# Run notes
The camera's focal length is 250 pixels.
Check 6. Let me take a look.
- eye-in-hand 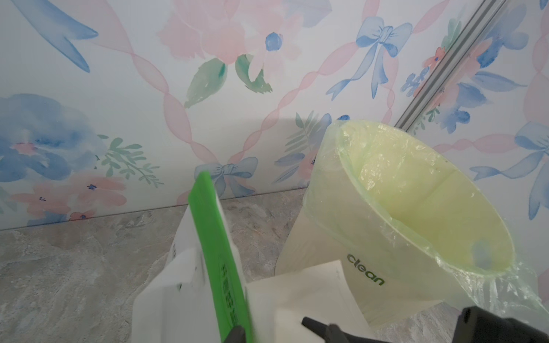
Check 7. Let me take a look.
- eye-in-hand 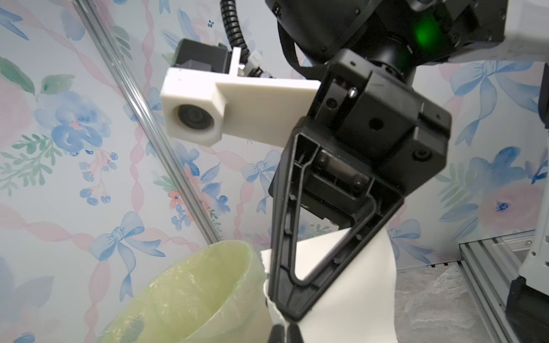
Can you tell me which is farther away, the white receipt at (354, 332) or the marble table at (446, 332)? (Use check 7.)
the marble table

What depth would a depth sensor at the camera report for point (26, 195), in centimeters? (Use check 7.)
51.2 centimetres

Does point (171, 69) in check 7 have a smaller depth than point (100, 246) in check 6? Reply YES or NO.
YES

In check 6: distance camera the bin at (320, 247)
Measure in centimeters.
32.8 centimetres

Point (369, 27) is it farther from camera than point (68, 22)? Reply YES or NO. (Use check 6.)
YES

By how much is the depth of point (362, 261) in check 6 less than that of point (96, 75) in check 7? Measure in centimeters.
44.2 centimetres

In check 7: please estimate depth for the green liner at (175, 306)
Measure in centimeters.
49.8 centimetres

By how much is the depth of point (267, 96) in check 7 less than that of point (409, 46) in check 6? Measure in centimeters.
41.8 centimetres

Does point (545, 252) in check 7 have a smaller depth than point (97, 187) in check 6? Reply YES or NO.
YES

